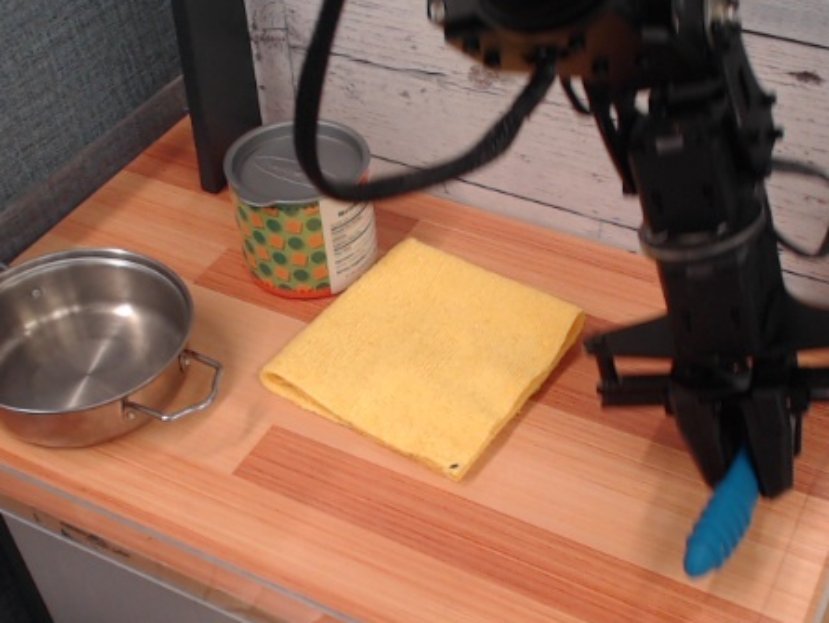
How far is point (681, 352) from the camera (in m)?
0.390
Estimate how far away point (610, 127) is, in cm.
35.2
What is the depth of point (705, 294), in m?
0.371
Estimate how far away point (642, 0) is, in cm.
29.1
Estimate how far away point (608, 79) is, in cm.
31.8
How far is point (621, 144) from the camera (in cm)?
36.1
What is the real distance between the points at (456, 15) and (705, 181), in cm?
10.3
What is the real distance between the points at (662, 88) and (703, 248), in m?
0.053
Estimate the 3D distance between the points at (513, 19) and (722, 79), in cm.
8.7
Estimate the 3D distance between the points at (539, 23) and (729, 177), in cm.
10.7
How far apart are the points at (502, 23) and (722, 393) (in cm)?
18.0
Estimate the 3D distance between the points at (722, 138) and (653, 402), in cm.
11.1
